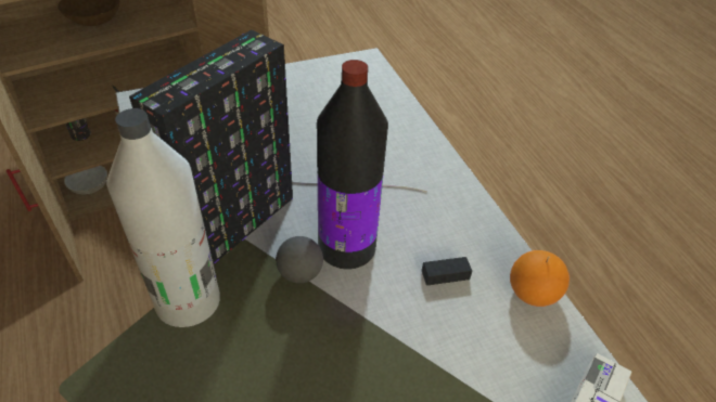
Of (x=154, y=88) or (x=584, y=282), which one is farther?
(x=584, y=282)

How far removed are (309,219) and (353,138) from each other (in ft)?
0.871

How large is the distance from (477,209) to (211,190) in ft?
1.415

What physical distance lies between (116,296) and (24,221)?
1.642 feet

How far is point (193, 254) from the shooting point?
2.209 feet

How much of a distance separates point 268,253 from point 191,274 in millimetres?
175

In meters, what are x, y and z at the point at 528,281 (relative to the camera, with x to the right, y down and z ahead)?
(0.228, 0.107, 0.761)

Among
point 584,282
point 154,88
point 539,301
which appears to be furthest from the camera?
point 584,282

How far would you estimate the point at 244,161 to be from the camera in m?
0.779

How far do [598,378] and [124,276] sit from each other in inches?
60.33

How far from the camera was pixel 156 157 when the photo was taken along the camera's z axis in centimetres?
58.4

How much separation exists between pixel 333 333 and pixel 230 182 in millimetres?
246

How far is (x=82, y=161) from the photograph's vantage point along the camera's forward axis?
1883 millimetres

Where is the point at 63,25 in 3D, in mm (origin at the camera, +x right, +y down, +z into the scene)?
(-890, -530, 1743)

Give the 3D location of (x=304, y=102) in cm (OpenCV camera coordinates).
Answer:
(-10.5, -19.2, 112.1)

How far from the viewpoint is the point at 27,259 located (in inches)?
72.55

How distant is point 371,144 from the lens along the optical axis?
2.219ft

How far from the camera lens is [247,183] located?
0.808m

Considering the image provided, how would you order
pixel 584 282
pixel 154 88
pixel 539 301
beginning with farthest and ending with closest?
pixel 584 282 → pixel 539 301 → pixel 154 88

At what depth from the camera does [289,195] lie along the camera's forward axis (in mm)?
916

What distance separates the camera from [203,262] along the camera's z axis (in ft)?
2.298
